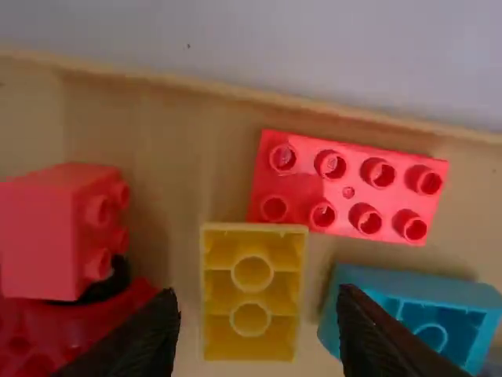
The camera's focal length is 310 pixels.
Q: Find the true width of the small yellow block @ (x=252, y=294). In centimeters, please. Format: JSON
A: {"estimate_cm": 3.1}
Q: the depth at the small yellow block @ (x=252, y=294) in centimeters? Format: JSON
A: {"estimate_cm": 9.8}
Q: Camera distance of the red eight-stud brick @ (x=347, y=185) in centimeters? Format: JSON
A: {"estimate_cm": 10.3}
